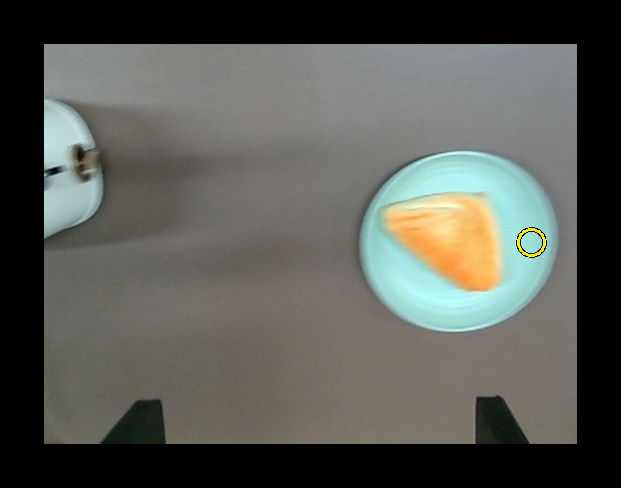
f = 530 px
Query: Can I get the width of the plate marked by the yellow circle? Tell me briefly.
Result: 20.9 centimeters wide.
